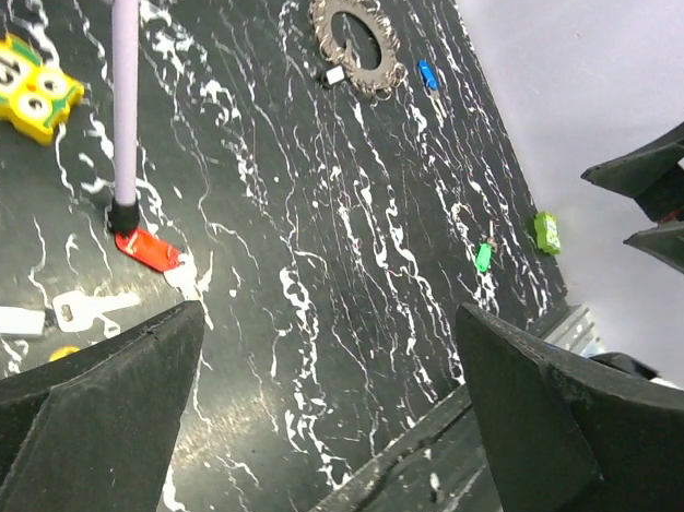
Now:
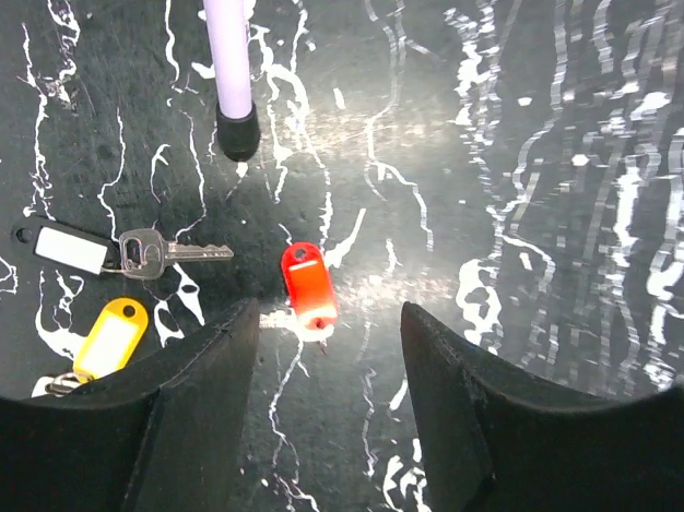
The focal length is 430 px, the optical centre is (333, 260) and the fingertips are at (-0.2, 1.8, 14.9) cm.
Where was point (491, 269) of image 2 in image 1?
[294, 271]
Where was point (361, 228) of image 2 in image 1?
[213, 263]
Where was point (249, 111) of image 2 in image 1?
[135, 199]
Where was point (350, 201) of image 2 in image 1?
[202, 249]
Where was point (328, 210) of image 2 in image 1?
[190, 256]
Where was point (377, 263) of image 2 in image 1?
[230, 282]
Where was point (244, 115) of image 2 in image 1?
[132, 201]
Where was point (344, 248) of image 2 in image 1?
[208, 277]
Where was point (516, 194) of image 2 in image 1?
[291, 227]
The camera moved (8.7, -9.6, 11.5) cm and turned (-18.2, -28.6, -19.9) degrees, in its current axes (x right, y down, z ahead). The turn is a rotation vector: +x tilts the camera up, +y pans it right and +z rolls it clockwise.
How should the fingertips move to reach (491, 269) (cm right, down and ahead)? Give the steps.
In image 1: (294, 271)
Lens distortion: small
Without the rotation = (294, 271) rotated by (18.2, 28.6, 19.9) degrees = (545, 151)
Disparity in y = 151 - 269 = -118 px
Pixels from centre = 151 - 260 = -109 px
Depth = (focal length * move down - pixels from centre * move ahead) / disparity = (430 * (-9.6) - (-109) * 11.5) / (-118) = (-4128 - (-1253.5)) / (-118) = -2874.5 / (-118) = 24.4 cm
Right of the camera = (x - centre x) * depth / focal length = (491 - 333) * 24.4 / 430 = 9.0 cm
Down from the camera = (y - centre y) * depth / focal length = (269 - 260) * 24.4 / 430 = 0.5 cm
Offset = (right, down, depth) - fingertips = (9.0, 0.5, 24.4) - (-0.2, 1.8, 14.9) = (9.2, -1.3, 9.5) cm
Would the fingertips close on that exact spot? no
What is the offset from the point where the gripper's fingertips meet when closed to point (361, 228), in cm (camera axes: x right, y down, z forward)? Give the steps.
In image 1: (213, 263)
Lens distortion: small
Without the rotation = (213, 263) rotated by (18.2, 28.6, 19.9) degrees = (461, 117)
Disparity in y = 117 - 228 = -111 px
Pixels from centre = 117 - 260 = -143 px
Depth = (focal length * move down - pixels from centre * move ahead) / disparity = (430 * (-9.6) - (-143) * 11.5) / (-111) = (-4128 - (-1644.5)) / (-111) = -2483.5 / (-111) = 22.4 cm
Right of the camera = (x - centre x) * depth / focal length = (361 - 333) * 22.4 / 430 = 1.5 cm
Down from the camera = (y - centre y) * depth / focal length = (228 - 260) * 22.4 / 430 = -1.7 cm
Offset = (right, down, depth) - fingertips = (1.5, -1.7, 22.4) - (-0.2, 1.8, 14.9) = (1.7, -3.5, 7.5) cm
Would the fingertips close on that exact spot? no
